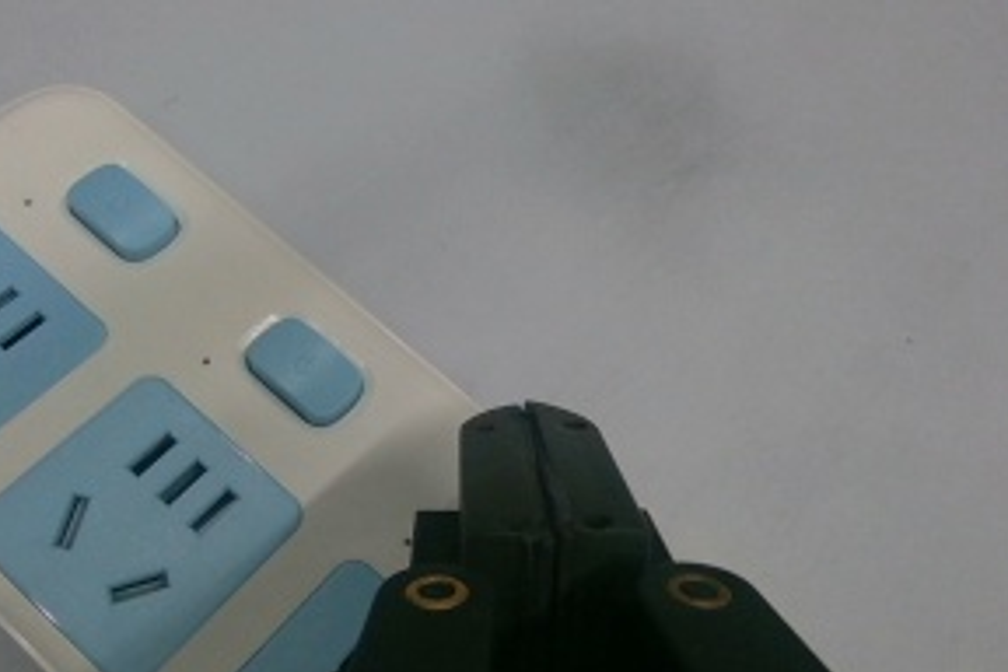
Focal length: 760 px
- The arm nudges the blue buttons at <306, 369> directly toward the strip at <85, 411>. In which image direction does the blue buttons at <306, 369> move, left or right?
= left
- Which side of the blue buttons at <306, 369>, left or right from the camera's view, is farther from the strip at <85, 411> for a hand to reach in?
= right
